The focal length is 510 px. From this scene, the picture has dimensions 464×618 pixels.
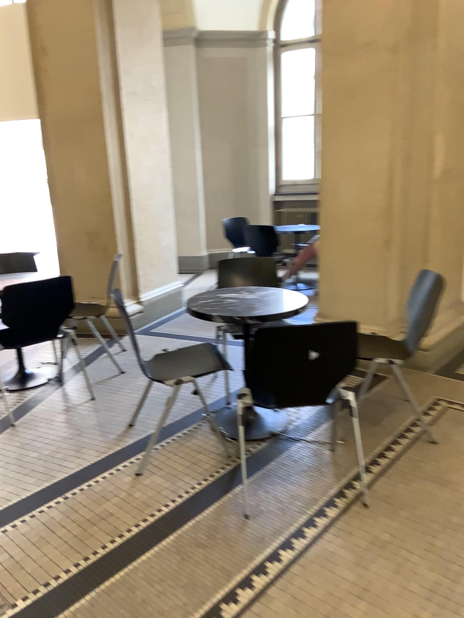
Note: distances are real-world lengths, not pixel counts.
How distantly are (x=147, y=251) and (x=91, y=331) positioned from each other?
930 mm

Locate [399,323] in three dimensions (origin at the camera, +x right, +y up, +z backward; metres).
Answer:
(1.14, -0.11, -3.54)

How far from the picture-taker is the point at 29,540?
2012 millimetres

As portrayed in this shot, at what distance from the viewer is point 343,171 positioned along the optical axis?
3.48 meters

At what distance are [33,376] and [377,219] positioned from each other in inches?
101

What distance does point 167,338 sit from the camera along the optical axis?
176 inches

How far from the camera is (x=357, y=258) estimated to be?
3551 mm

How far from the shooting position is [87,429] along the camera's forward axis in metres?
2.88

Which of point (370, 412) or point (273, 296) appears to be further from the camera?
point (370, 412)

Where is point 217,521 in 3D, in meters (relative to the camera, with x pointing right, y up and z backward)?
(-0.06, -0.87, -2.09)

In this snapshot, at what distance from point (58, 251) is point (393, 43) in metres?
3.26

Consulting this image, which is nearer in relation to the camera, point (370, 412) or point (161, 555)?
point (161, 555)

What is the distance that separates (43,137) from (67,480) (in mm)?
3237

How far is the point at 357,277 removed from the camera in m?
3.59

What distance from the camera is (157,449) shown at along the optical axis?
2604 millimetres

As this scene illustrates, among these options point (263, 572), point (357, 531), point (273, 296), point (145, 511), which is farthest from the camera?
point (273, 296)

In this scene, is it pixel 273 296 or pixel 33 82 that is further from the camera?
pixel 33 82

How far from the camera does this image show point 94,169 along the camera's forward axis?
4.41 m

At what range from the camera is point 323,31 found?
3.36 metres

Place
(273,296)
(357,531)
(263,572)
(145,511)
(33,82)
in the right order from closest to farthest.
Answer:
(263,572), (357,531), (145,511), (273,296), (33,82)

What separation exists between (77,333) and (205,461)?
2.43m

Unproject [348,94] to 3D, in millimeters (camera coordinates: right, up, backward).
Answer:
(748, 1386, -3342)

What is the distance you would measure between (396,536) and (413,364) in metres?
1.76
